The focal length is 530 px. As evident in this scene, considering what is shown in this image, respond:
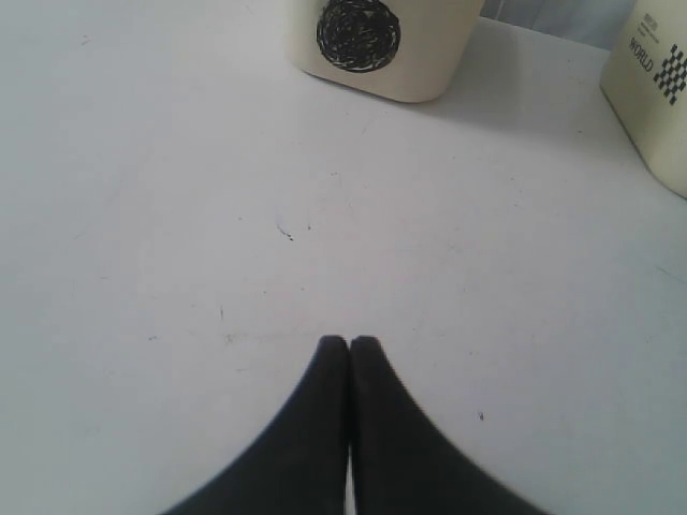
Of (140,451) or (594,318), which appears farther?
(594,318)

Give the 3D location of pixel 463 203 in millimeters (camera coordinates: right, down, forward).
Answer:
(77, -19, 336)

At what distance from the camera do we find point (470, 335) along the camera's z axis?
0.261 meters

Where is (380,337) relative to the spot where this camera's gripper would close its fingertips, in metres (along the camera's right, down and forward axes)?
(0.017, 0.017, 0.129)

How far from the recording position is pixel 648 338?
28.3 centimetres

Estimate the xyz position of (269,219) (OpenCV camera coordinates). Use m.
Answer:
(-0.040, -0.008, 0.293)

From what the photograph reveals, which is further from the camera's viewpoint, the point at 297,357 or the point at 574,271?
the point at 574,271

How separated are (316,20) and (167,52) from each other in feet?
0.392

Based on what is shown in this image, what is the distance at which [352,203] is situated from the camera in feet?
1.038

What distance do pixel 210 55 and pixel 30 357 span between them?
0.919ft

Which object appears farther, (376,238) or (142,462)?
(376,238)

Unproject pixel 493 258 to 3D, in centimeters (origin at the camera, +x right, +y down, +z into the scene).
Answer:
(8.7, 1.4, 30.5)

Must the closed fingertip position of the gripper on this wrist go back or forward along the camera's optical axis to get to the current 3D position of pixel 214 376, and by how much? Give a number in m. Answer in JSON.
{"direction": "forward", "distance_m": 0.098}

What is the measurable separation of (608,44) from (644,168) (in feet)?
0.703

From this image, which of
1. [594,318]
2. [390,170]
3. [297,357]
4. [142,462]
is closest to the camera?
[142,462]

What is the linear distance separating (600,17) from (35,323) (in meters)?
0.560

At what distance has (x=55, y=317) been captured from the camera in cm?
22.3

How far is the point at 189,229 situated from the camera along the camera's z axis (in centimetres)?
27.5

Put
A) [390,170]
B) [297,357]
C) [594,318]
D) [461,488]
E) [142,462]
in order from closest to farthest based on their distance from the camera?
[461,488], [142,462], [297,357], [594,318], [390,170]

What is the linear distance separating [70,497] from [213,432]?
0.049 meters

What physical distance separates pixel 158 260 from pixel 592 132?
0.353m

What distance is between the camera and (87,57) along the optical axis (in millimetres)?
378

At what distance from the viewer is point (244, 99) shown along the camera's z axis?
0.379 meters

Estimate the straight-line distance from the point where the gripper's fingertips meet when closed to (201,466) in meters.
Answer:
0.102

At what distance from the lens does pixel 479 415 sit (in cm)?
22.9

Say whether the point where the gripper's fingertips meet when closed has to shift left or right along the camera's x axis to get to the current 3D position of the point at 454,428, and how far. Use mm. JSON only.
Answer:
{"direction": "right", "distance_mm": 46}

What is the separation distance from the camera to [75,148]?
11.96 inches
